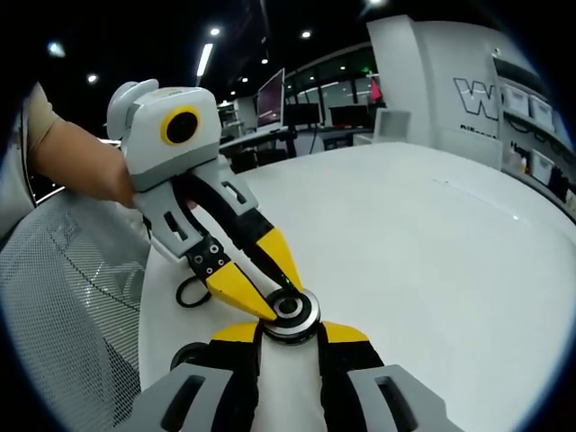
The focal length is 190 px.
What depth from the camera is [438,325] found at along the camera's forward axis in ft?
0.317

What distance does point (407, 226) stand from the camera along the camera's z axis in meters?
0.211

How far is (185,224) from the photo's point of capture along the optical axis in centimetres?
11.1

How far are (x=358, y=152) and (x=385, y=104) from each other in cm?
192.7

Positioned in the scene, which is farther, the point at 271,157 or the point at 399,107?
the point at 271,157

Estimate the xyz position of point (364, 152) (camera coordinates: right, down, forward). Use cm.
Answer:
(27.8, -28.3, 62.9)

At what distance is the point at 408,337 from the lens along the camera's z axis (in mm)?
99

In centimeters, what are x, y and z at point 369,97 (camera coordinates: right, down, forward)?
(100.5, -166.3, 183.8)

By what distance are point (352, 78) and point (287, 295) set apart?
12.556ft

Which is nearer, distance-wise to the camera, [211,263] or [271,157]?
[211,263]

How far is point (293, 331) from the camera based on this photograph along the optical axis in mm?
108

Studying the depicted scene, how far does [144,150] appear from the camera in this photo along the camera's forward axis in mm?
71

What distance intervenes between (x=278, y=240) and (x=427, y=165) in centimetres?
57.6

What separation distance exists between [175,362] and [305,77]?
470.5cm

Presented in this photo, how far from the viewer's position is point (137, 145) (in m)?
0.067

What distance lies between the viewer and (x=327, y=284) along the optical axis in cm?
15.8

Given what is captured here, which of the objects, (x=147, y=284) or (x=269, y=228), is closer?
(x=269, y=228)
